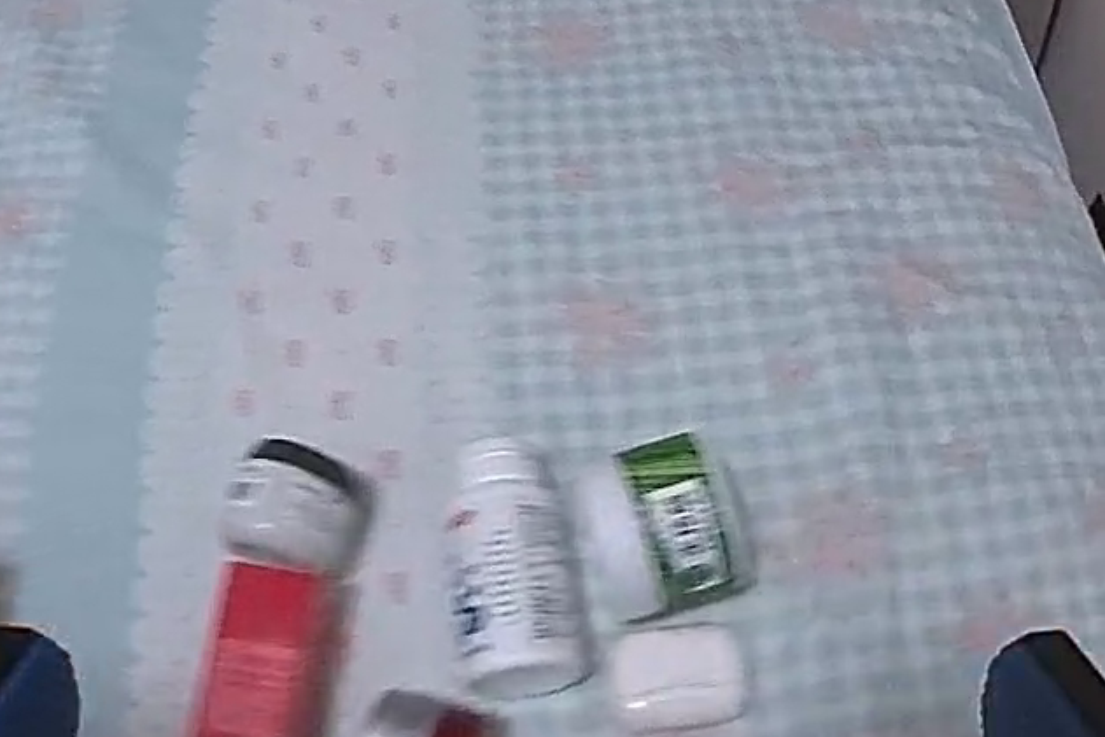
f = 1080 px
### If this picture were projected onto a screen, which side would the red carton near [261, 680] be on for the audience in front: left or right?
left

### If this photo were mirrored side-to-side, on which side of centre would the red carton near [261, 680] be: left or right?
right

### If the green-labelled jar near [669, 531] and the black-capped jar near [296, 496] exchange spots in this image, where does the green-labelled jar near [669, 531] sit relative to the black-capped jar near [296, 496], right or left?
left

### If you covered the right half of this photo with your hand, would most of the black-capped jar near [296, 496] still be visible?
yes

